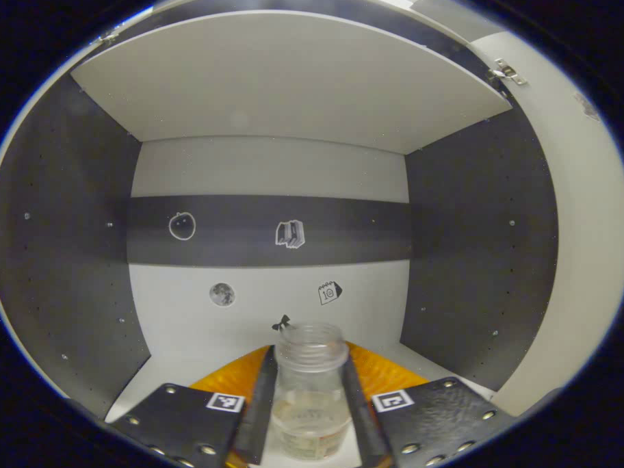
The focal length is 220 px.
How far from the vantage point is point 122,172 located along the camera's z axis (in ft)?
0.76

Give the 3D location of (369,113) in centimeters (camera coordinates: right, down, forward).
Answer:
(8.3, -19.1, 25.6)

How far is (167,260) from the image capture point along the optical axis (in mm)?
284

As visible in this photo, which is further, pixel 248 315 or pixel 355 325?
pixel 355 325

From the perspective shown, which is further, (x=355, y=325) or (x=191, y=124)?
(x=355, y=325)

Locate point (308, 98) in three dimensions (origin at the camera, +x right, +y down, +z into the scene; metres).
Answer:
(-0.001, -0.192, 0.225)

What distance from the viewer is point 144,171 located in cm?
27.0

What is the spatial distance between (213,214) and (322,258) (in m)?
0.19

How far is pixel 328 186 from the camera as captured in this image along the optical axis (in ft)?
1.16

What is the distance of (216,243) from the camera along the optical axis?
0.30 m

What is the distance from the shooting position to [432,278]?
0.33m

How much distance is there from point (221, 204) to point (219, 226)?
0.04 meters

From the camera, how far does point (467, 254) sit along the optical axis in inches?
10.35

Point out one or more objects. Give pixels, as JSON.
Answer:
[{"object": "clear uncapped glass bottle", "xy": [310, 401]}]

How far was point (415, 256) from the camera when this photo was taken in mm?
383

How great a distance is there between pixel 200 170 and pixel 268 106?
0.15 metres

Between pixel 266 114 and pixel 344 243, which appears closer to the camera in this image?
pixel 266 114

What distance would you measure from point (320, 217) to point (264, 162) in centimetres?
13.5
